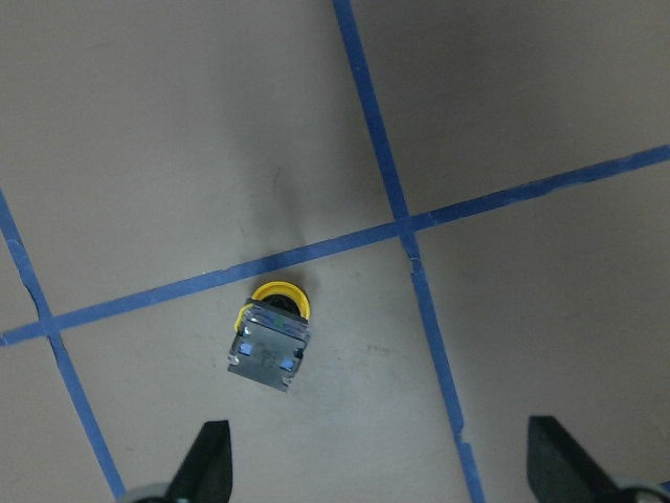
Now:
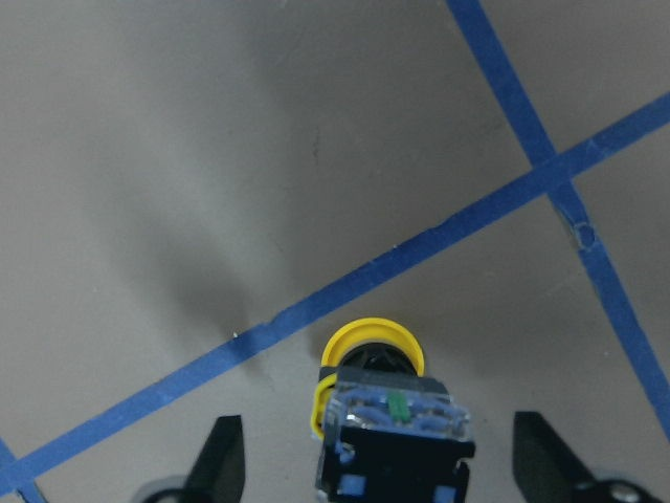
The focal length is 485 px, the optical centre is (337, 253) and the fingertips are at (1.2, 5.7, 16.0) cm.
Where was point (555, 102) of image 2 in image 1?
[414, 187]
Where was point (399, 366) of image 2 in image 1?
[289, 308]
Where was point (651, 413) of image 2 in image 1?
[435, 377]
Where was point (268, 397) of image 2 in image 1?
[214, 314]
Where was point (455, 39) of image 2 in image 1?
[366, 139]
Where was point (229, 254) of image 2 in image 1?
[212, 226]
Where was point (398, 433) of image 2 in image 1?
[270, 329]
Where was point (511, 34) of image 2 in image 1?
[397, 144]
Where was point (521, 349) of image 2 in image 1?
[367, 320]
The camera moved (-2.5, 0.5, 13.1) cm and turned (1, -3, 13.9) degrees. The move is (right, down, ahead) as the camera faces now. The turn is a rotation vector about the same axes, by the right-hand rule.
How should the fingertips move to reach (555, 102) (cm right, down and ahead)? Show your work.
In image 1: (414, 187)
Lens distortion: small
With the camera's turn undone = (414, 187) rotated by (-1, 3, -13.9) degrees = (423, 175)
Disparity in x = 423 - 555 = -132 px
Pixels from centre = 423 - 337 = 86 px
Depth = (focal length × move right - pixels from centre × move ahead) / disparity = (485 × (-2.5) - 86 × 13.1) / (-132) = (-1212.5 - 1126.6) / (-132) = -2339.1 / (-132) = 17.7 cm
Right of the camera = (x - centre x) × depth / focal length = (555 - 337) × 17.7 / 485 = 8.0 cm
Down from the camera = (y - centre y) × depth / focal length = (102 - 253) × 17.7 / 485 = -5.5 cm
From the fingertips = (right, down, depth) - fingertips = (8.0, -5.5, 17.7) - (1.2, 5.7, 16.0) = (6.8, -11.2, 1.7) cm
Is that point where the fingertips would close? no
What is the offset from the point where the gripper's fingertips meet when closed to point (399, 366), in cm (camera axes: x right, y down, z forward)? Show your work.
In image 1: (289, 308)
Lens distortion: small
With the camera's turn undone = (289, 308) rotated by (-1, 3, -13.9) degrees = (330, 323)
Disparity in x = 330 - 399 = -69 px
Pixels from centre = 330 - 337 = -7 px
Depth = (focal length × move right - pixels from centre × move ahead) / disparity = (485 × (-2.5) - (-7) × 13.1) / (-69) = (-1212.5 - (-91.7)) / (-69) = -1120.8 / (-69) = 16.2 cm
Right of the camera = (x - centre x) × depth / focal length = (399 - 337) × 16.2 / 485 = 2.1 cm
Down from the camera = (y - centre y) × depth / focal length = (366 - 253) × 16.2 / 485 = 3.8 cm
From the fingertips = (right, down, depth) - fingertips = (2.1, 3.8, 16.2) - (1.2, 5.7, 16.0) = (0.9, -1.9, 0.2) cm
Is that point where the fingertips would close? no
